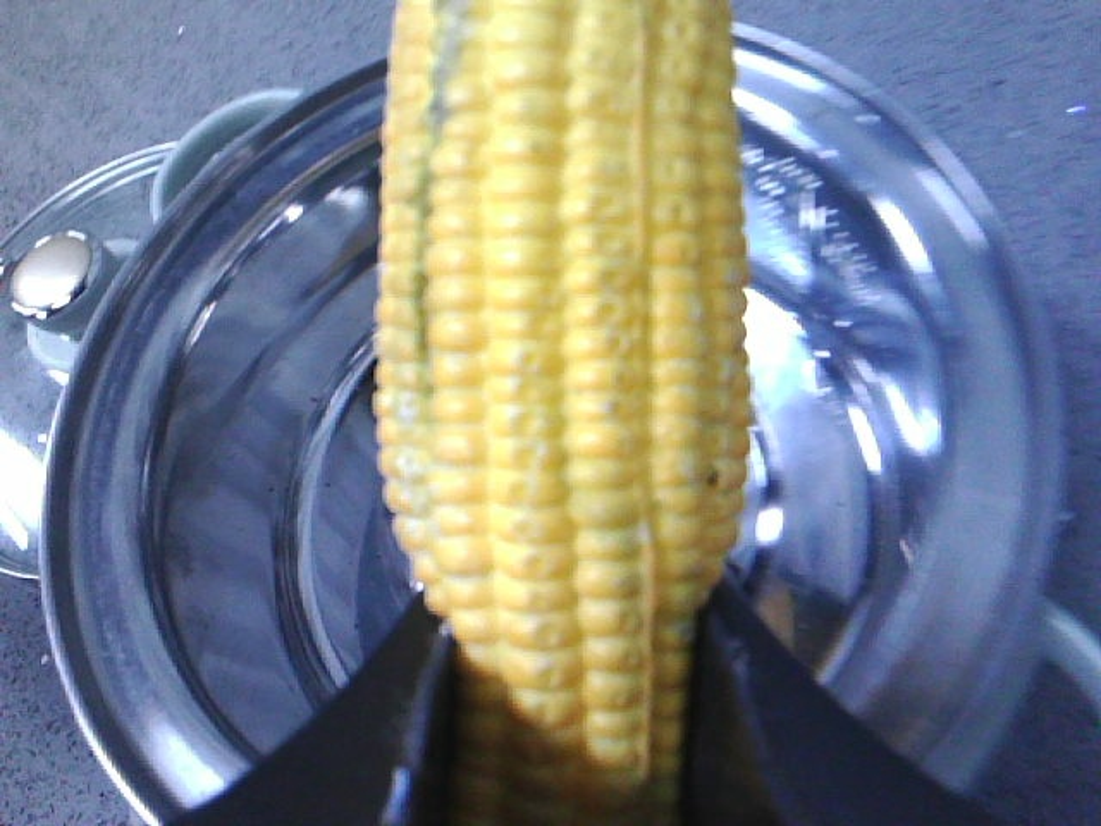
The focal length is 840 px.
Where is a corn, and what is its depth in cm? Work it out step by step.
Position in the image: (563, 394)
Opposite edges: (377, 412), (747, 412)
Span in pixels = 747 - 377 = 370 px
Physical span: about 4.0 cm
Distance from the camera = focal length * physical span / span in pixels = 840 * 4.0 / 370 = 9.1 cm
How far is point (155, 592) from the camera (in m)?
0.207
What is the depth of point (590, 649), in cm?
8.4
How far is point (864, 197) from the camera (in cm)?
20.8
